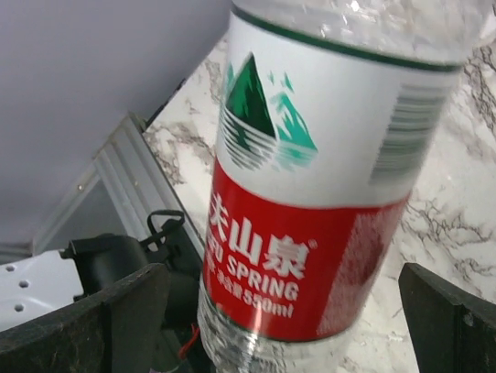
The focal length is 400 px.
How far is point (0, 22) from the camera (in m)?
0.40
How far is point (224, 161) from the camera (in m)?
0.10
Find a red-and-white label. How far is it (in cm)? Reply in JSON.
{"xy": [292, 257], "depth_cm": 10.8}
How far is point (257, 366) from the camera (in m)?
0.13
